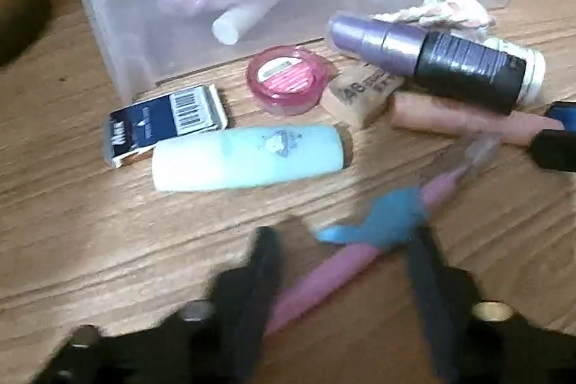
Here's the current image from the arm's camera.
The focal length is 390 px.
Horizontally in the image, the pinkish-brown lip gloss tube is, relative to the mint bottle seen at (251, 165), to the right.
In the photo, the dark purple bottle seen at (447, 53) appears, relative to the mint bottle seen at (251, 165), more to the right.
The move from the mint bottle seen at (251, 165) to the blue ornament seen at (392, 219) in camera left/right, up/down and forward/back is 5 centimeters to the right, 2 centimeters down and 1 centimeter back.
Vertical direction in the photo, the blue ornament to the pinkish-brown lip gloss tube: up.
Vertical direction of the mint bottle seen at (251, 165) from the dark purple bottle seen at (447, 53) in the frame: down
